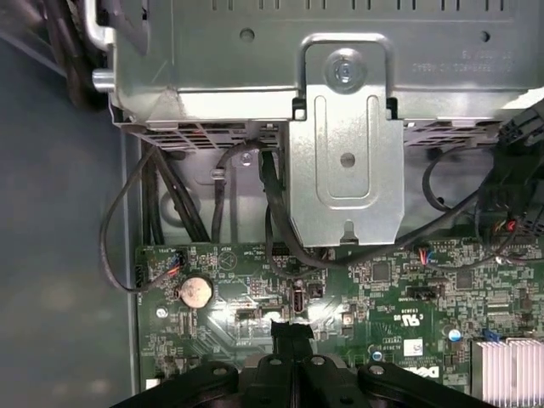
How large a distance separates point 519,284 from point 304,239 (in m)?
0.19

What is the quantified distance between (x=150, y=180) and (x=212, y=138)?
0.235ft

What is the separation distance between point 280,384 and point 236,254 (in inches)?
5.39

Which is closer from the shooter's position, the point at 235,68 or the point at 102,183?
the point at 235,68

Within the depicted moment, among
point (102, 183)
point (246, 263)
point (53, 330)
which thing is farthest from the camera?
point (246, 263)

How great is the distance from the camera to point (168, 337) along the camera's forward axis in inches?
8.86

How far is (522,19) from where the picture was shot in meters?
0.14

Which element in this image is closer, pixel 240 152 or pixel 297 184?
pixel 297 184

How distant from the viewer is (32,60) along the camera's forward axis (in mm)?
128

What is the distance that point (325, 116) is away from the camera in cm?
14.1

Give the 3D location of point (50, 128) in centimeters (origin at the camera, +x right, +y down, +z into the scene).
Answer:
(-9.2, -3.4, 14.0)

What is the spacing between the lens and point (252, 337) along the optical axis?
0.746 ft

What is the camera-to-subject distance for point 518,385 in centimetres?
22.8

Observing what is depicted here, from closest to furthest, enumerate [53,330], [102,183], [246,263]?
[53,330], [102,183], [246,263]

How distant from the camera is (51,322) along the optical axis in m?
0.14

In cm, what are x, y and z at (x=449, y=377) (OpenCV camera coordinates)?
(12.5, 11.9, 23.4)

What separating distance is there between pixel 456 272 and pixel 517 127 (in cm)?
12.7

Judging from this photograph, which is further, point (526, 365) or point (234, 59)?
point (526, 365)

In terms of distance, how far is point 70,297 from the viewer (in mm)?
152

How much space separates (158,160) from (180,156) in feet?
0.06

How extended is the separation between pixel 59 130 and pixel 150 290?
0.12m

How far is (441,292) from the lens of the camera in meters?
0.23

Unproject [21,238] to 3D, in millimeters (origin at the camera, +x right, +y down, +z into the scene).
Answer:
(-91, 11, 122)
